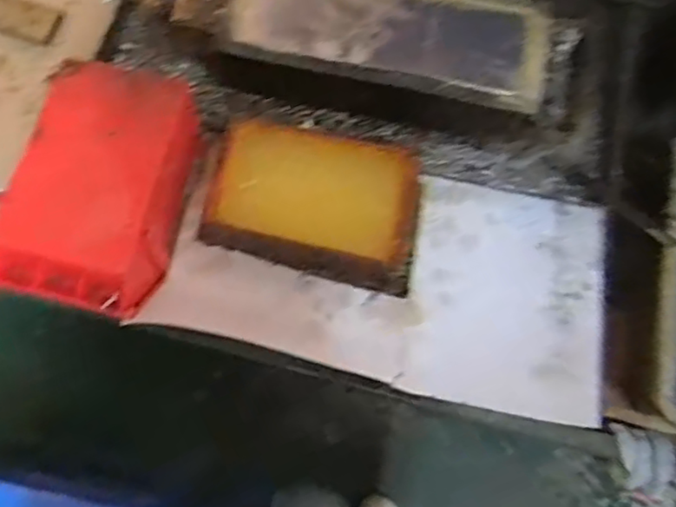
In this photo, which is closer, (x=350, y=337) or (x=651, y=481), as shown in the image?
(x=350, y=337)

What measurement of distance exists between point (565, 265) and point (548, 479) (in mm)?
917

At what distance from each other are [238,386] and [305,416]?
15.8 cm

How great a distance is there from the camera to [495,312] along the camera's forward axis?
698mm

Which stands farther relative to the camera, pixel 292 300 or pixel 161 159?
pixel 292 300

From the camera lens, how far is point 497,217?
72.8 cm

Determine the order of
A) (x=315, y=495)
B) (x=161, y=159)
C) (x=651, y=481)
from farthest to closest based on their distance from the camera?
(x=651, y=481)
(x=315, y=495)
(x=161, y=159)

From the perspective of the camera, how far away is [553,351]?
0.695 meters

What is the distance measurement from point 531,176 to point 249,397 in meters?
0.828

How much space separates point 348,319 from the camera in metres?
0.678

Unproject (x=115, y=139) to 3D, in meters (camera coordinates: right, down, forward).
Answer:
(-0.212, -0.109, 0.586)

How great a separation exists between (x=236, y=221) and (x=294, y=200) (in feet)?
0.213

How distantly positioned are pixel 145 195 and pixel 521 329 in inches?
16.07

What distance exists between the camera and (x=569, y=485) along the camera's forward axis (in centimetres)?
148.9

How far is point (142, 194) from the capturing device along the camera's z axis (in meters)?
0.566

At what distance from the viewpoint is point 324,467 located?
136.8cm

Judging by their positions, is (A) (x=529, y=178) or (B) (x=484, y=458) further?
(B) (x=484, y=458)

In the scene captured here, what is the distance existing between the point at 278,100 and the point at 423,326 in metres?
0.315

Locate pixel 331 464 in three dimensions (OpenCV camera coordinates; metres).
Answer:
(-0.017, 0.446, 1.377)

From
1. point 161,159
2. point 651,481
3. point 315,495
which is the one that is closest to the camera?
point 161,159

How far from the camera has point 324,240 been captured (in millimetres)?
645

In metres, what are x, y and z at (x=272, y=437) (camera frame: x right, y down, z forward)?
(-0.139, 0.384, 1.342)

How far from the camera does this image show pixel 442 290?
696 mm
